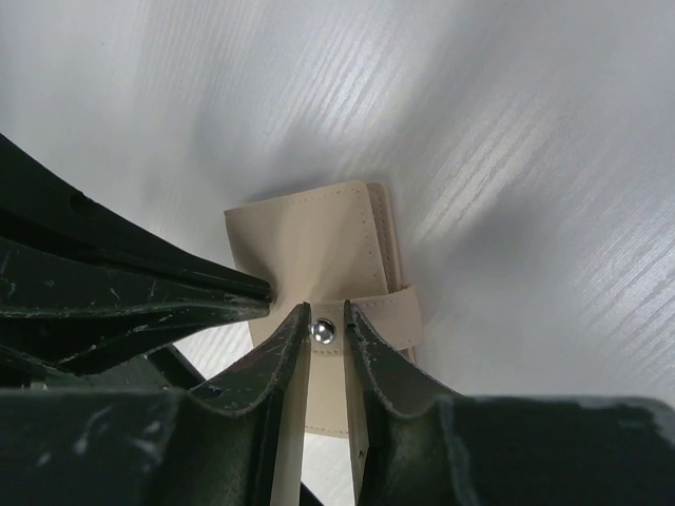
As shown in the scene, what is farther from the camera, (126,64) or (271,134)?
(126,64)

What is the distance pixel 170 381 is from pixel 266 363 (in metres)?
0.193

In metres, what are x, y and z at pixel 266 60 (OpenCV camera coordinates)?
(-0.030, -0.083, 0.175)

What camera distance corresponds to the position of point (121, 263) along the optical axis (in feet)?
0.436

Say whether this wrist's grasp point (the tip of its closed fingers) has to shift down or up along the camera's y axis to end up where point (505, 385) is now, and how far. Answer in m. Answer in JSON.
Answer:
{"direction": "down", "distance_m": 0.028}

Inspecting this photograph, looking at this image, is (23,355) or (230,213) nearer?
(23,355)

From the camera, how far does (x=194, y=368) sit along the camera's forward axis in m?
0.243

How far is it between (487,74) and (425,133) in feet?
0.089

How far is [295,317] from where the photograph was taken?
0.408 ft

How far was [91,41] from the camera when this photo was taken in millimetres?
227

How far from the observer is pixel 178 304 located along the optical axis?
0.475ft

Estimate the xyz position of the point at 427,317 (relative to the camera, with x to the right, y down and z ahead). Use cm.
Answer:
(3.5, 2.4, 16.2)

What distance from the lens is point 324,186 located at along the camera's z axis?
0.569ft

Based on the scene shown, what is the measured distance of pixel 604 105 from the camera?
0.396 ft

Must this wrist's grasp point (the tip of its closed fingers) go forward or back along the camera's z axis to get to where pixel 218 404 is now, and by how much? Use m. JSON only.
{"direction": "back", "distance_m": 0.084}

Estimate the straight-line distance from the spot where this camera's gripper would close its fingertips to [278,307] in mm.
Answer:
38

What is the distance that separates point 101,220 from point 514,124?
137mm

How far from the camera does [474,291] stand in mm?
151

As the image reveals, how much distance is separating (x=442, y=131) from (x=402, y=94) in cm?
2.0

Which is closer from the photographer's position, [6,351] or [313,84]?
[6,351]

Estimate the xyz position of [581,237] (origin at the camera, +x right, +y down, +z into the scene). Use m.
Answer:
(0.078, -0.006, 0.131)

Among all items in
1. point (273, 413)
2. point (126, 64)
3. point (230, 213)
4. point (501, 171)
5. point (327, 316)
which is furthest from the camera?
point (126, 64)

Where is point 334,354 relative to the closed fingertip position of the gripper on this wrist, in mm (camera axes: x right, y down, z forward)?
(3, 20, 19)

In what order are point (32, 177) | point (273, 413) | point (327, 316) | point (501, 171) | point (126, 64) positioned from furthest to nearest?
point (126, 64) > point (327, 316) > point (501, 171) > point (32, 177) > point (273, 413)

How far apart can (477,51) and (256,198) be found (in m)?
0.110

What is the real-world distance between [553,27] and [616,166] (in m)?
0.046

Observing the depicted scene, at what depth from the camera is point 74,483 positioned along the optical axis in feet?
0.096
